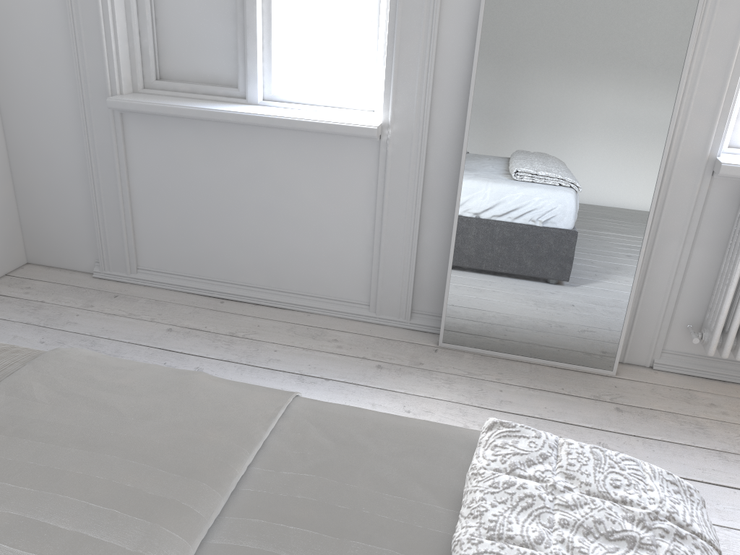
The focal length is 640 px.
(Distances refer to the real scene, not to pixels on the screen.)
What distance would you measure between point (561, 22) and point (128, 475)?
6.04 ft

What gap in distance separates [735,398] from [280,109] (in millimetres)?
1987

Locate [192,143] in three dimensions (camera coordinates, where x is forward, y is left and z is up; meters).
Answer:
(2.57, 0.71, 0.53)

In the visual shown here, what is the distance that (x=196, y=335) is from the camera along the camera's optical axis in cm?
249

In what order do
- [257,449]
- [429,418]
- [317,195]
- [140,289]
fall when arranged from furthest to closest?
[140,289] > [317,195] > [429,418] > [257,449]

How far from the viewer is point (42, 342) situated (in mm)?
2379

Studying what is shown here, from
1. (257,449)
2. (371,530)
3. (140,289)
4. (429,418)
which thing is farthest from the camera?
(140,289)

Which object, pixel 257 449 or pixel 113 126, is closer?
pixel 257 449

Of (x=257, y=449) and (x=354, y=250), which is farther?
(x=354, y=250)

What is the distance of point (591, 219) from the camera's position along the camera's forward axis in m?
2.23

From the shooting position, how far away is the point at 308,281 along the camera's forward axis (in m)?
2.70

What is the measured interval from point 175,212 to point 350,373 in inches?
41.6

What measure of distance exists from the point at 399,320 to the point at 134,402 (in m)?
1.58

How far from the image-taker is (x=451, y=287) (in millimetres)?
2433

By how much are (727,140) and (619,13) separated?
591 millimetres

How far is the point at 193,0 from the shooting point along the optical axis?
2497 mm

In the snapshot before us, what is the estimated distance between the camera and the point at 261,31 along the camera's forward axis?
2.42 m

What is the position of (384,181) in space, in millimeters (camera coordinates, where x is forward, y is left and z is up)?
(2426, -56, 357)

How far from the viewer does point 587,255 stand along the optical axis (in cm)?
228

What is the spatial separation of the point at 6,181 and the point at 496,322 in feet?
7.18

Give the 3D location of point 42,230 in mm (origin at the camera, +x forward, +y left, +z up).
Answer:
(2914, 1490, 205)

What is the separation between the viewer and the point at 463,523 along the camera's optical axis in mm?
922

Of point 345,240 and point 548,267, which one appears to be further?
point 345,240
